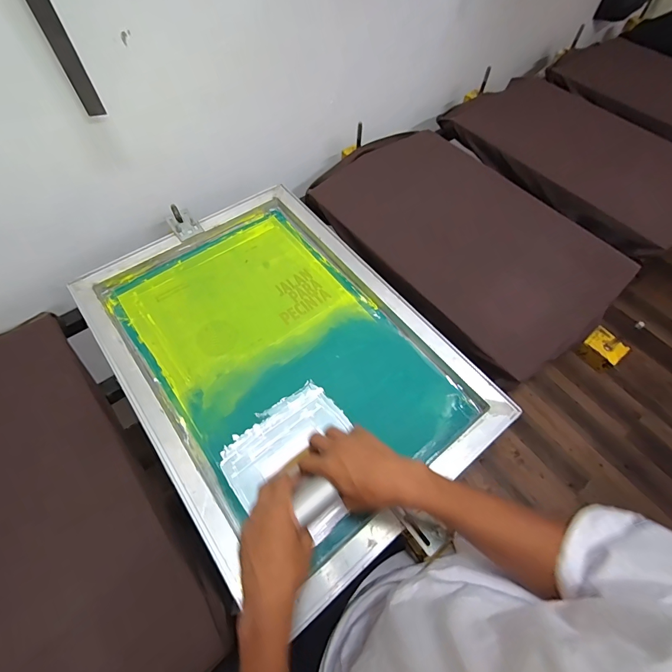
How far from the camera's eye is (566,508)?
4.223ft

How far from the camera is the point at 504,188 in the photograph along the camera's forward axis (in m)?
0.81

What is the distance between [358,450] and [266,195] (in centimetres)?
59.7

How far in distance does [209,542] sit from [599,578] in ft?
1.37

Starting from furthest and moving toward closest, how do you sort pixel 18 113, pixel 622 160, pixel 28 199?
pixel 622 160 > pixel 28 199 > pixel 18 113

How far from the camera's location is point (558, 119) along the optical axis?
3.638 ft

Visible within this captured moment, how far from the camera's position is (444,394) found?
0.58 metres

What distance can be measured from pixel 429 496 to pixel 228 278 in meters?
0.52

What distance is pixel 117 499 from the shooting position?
518mm

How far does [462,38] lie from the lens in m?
1.01

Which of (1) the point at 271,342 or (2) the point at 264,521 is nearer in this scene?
(2) the point at 264,521

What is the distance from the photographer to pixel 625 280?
0.71 meters

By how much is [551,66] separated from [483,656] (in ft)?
5.15

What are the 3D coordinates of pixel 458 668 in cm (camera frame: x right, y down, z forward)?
(9.0, 24.3, 25.9)

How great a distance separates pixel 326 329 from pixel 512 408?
329 mm

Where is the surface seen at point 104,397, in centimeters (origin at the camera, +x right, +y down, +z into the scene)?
(-39.7, 10.5, 60.7)

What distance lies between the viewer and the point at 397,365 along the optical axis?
0.61 m

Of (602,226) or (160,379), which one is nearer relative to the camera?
(160,379)

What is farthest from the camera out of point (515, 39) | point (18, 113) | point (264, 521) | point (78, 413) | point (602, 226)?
point (515, 39)

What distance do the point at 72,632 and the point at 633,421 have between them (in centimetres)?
190.0

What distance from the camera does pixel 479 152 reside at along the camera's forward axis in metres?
0.95

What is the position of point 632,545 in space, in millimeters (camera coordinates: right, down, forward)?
(259, 183, 308)
